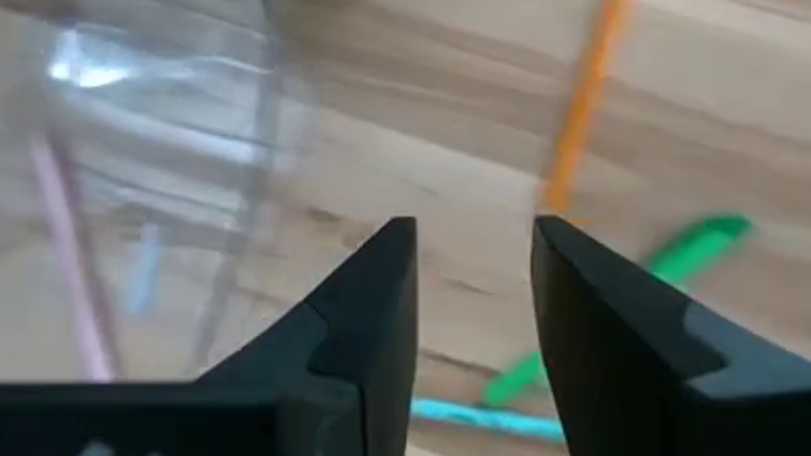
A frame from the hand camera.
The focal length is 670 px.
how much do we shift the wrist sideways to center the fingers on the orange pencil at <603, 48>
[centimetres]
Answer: right 7.2 cm
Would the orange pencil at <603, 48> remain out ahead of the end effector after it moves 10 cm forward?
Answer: yes
